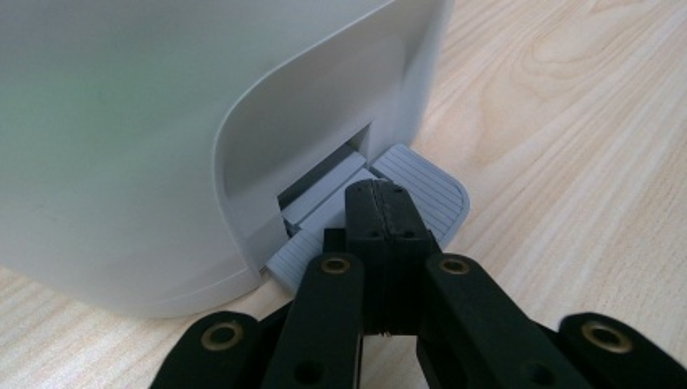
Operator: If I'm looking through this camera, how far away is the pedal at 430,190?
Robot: 124 millimetres
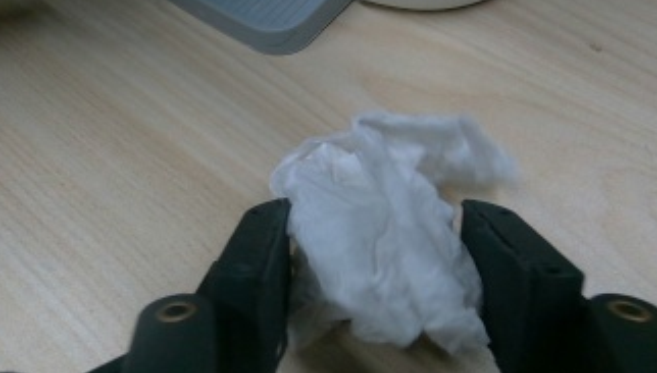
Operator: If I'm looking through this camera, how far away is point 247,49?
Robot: 145 millimetres
